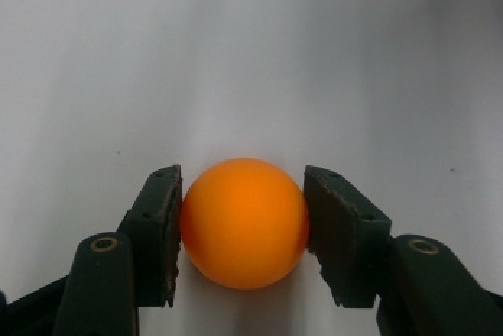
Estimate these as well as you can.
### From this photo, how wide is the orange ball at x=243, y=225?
Approx. 3.3 centimetres

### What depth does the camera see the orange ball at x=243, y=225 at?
Approx. 7.2 centimetres

